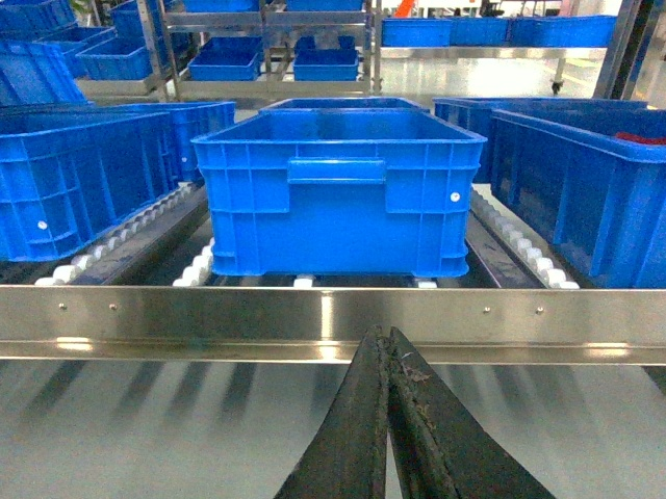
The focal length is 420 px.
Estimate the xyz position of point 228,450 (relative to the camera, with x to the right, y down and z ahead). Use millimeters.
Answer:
(-188, 325, 703)

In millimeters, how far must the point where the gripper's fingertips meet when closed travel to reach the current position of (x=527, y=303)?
373

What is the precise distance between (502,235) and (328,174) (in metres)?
0.357

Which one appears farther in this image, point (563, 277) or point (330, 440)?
point (563, 277)

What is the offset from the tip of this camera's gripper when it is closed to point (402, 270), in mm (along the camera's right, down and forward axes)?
(67, -8, 409)

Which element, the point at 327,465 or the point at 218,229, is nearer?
the point at 327,465

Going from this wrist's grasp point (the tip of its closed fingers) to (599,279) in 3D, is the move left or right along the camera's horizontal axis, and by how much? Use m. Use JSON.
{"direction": "right", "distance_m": 0.311}

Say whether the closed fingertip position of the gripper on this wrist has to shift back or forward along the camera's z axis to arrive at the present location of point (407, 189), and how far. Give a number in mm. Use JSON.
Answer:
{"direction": "forward", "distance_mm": 361}

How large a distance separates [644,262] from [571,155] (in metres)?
0.186

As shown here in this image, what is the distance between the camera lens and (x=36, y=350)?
0.469 metres

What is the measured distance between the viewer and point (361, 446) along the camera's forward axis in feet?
0.212

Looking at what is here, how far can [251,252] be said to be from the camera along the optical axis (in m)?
0.502

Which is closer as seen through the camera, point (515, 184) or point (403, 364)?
point (403, 364)

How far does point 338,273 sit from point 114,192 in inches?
16.76

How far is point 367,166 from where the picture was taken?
1.439 feet

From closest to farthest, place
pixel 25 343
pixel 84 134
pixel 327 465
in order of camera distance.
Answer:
pixel 327 465 < pixel 25 343 < pixel 84 134

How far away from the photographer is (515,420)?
740 millimetres

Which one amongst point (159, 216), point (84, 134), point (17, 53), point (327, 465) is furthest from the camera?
point (17, 53)

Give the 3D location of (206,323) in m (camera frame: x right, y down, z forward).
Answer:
(-0.139, 0.069, 0.437)

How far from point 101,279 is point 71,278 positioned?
40mm

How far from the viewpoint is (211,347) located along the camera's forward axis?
44.8cm

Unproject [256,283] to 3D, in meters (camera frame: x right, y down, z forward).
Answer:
(-0.106, 0.032, 0.533)

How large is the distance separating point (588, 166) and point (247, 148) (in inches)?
16.77

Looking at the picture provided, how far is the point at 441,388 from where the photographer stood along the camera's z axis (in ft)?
0.253

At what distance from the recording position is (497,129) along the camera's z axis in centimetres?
85.0

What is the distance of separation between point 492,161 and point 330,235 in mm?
565

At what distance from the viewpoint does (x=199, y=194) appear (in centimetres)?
83.0
